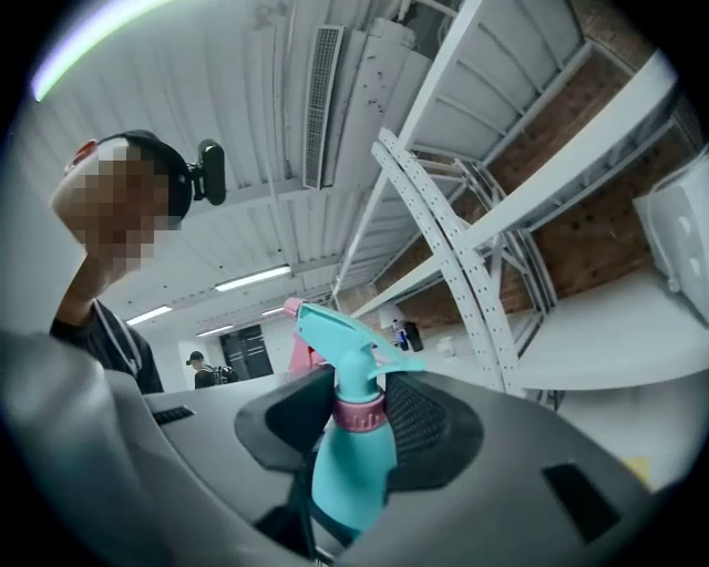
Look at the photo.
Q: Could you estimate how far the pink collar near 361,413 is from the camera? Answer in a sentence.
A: Along the camera's viewing axis, the pink collar near 361,413 is 0.08m out.
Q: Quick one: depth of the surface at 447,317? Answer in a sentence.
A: Seen from the camera, the surface at 447,317 lies at a depth of 1.38m.
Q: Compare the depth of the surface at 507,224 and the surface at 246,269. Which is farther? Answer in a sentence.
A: Checking the surface at 507,224 against the surface at 246,269, the farther from the camera turns out to be the surface at 246,269.
